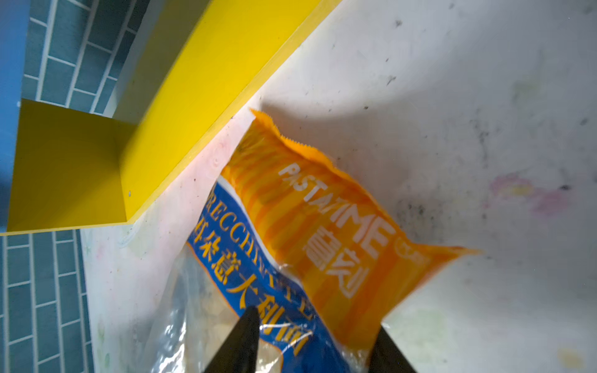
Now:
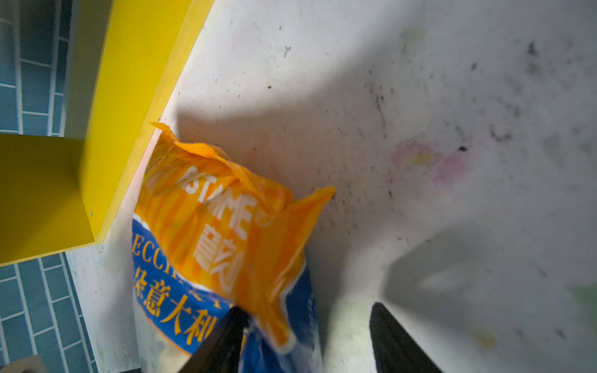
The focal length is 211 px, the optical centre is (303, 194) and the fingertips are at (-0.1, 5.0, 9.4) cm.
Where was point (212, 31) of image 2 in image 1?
[309, 51]
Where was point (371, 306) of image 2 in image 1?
[447, 315]
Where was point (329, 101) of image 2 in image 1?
[430, 129]
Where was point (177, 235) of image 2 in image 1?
[277, 221]
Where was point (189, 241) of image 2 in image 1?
[295, 233]
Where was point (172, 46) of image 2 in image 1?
[268, 58]
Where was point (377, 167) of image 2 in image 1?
[473, 192]
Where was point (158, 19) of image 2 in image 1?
[257, 33]
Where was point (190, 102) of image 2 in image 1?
[272, 107]
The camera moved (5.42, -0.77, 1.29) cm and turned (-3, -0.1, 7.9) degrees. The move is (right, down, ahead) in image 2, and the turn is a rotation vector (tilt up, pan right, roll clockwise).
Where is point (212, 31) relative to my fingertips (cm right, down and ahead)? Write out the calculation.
Same point in image 1: (309, 51)
Lens distortion: small
Corrected for the turn = (309, 51) rotated by (3, 0.1, -7.9) degrees = (288, 35)
Parallax in x = 288 - 212 = 76 px
Pixels from centre = 288 - 303 = -15 px
Depth = (focal length × move right - pixels from centre × move ahead) / parallax = (211 × 5.42 - (-15) × 1.29) / 76 = (1143.62 - (-19.35)) / 76 = 1162.97 / 76 = 15.3 cm
Right of the camera ≈ -6.6 cm
Down from the camera ≈ -11.1 cm
From the fingertips = (right, down, depth) - fingertips = (-6.6, -11.1, 15.3) - (-0.1, 5.0, 9.4) = (-6.5, -16.1, 5.9) cm
Between the fingers? no
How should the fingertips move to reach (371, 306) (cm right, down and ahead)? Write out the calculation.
Same point in image 1: (447, 315)
Lens distortion: small
Corrected for the turn = (447, 315) rotated by (3, 0.1, -7.9) degrees = (458, 281)
Parallax in x = 458 - 371 = 87 px
Pixels from centre = 458 - 303 = 155 px
Depth = (focal length × move right - pixels from centre × move ahead) / parallax = (211 × 5.42 - 155 × 1.29) / 87 = (1143.62 - 199.95) / 87 = 943.67 / 87 = 10.8 cm
Right of the camera ≈ 3.5 cm
Down from the camera ≈ 5.3 cm
From the fingertips = (right, down, depth) - fingertips = (3.5, 5.3, 10.8) - (-0.1, 5.0, 9.4) = (3.6, 0.3, 1.4) cm
Between the fingers? maybe
